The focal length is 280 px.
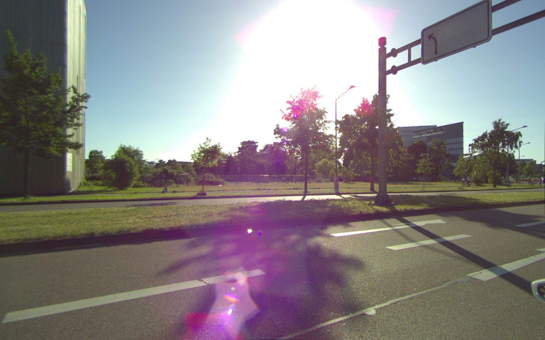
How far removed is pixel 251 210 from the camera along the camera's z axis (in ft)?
29.3

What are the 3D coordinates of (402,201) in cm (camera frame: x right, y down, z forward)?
(582, 129, 1272)

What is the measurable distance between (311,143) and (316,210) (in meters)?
18.7

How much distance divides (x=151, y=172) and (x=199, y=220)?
150 ft

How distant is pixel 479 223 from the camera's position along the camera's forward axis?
847 centimetres

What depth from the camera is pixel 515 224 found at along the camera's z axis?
8.37 metres

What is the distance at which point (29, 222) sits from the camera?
6.69 meters

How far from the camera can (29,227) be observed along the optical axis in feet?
20.0

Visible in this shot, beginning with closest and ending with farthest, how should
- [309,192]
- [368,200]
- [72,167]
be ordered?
[368,200] < [309,192] < [72,167]

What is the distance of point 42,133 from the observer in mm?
17207

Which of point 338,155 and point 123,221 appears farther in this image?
point 338,155

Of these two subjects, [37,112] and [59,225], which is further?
[37,112]

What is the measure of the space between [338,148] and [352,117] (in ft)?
12.3

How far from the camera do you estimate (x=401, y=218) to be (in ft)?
30.8

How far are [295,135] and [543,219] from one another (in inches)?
802

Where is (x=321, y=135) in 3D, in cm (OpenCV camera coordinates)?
(444, -335, 2624)

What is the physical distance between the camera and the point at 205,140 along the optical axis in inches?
869

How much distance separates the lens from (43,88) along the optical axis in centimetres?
1650

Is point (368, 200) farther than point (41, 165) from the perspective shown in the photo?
No

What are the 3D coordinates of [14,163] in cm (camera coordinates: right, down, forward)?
(-2027, -60, 2175)

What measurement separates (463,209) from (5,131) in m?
25.8

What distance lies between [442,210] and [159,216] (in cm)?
1068

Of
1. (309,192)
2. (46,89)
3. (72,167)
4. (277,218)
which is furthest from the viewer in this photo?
(72,167)
